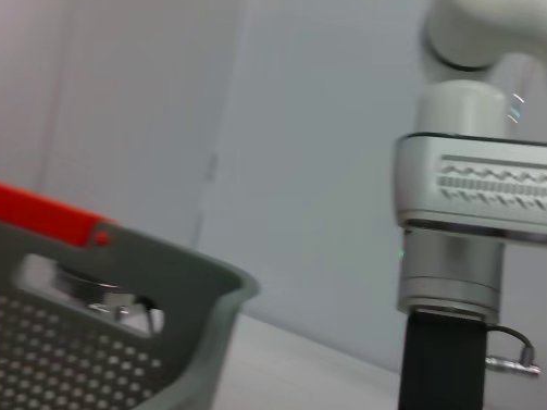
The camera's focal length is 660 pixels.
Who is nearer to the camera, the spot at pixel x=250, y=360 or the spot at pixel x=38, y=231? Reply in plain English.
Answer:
The spot at pixel x=38, y=231.
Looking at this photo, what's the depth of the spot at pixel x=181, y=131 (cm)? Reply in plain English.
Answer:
83.8 centimeters or so.
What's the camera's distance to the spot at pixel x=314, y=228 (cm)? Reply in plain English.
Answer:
Maybe 91.4 centimeters.
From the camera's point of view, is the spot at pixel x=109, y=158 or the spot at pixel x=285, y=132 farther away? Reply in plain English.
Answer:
The more distant is the spot at pixel x=285, y=132.
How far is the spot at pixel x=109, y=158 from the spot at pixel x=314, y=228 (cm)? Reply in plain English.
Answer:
32.0 centimeters
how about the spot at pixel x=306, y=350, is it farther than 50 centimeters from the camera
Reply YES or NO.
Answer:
YES
